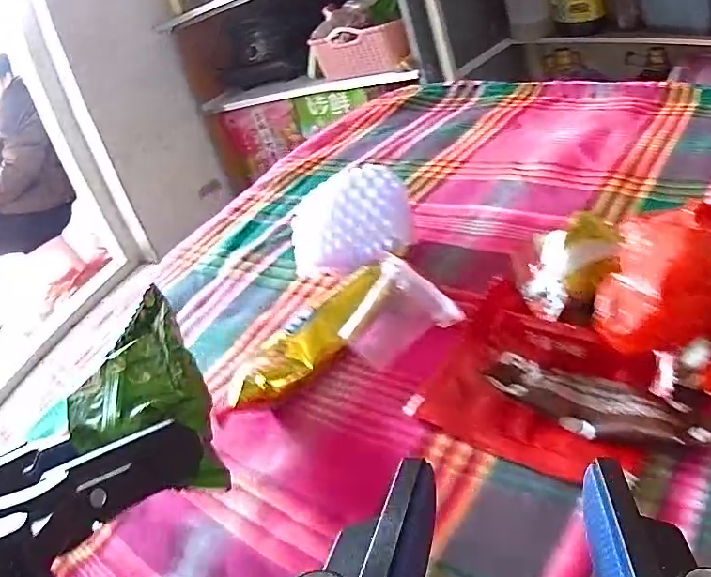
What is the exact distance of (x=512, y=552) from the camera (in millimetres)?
161

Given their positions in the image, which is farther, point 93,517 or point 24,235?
point 24,235

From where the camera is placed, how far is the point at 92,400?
18.3 cm

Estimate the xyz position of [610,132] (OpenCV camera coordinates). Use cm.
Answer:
(17.8, -11.6, 37.7)

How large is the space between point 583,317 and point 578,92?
12.10 inches

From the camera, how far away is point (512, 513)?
0.173 meters

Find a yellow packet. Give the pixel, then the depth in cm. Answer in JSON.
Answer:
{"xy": [311, 349], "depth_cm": 25.6}

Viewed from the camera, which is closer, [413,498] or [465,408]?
[413,498]

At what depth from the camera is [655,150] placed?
0.336 meters

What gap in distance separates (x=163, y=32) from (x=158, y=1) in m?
0.082

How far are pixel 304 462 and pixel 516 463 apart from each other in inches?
3.37

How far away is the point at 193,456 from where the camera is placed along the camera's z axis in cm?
16.9

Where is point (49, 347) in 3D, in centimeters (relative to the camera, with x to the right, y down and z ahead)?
(-81.3, 13.2, 135.7)

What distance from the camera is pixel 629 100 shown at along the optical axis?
412mm

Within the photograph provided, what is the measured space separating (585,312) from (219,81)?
141.0 centimetres

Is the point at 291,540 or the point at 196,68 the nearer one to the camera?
the point at 291,540

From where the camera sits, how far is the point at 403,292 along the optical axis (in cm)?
26.3

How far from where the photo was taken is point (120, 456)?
15.4 centimetres
